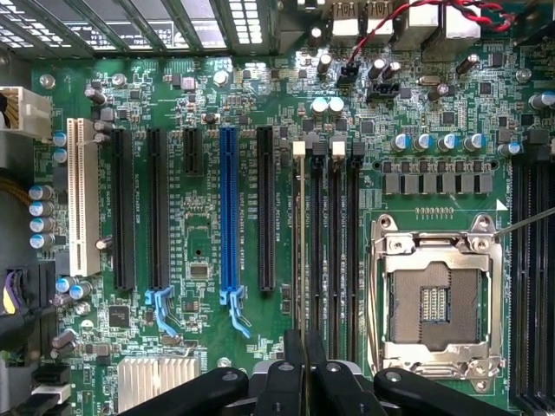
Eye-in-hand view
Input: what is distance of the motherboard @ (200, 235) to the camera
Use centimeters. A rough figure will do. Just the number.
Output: 20
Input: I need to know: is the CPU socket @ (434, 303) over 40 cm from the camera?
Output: No.
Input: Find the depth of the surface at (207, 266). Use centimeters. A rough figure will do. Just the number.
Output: 20
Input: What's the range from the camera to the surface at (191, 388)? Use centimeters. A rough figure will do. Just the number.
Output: 9
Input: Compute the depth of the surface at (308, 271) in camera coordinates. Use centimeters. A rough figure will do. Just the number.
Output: 19
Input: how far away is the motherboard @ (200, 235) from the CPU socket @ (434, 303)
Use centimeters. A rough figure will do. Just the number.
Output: 14
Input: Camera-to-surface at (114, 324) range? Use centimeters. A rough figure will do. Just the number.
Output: 20
